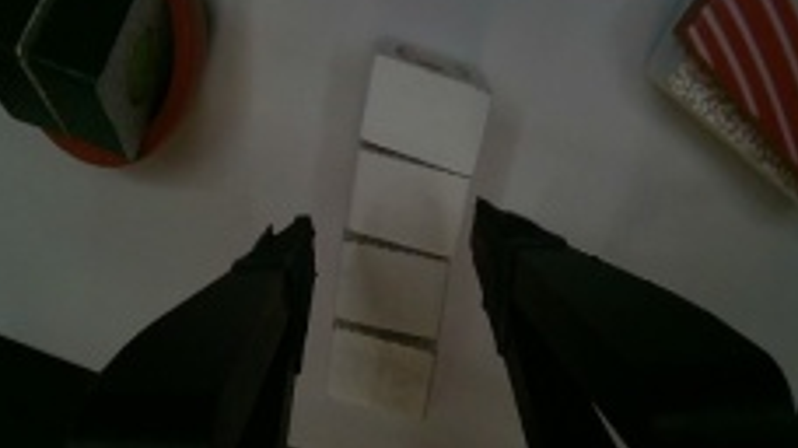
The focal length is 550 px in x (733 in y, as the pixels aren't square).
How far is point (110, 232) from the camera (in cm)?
23.7
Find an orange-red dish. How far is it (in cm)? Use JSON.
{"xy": [187, 33], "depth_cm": 18.4}
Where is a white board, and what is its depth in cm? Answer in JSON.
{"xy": [582, 159], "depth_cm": 20.3}
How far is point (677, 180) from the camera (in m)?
0.198
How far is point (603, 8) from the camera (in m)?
0.192
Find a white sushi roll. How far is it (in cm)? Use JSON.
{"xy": [411, 197], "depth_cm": 18.1}
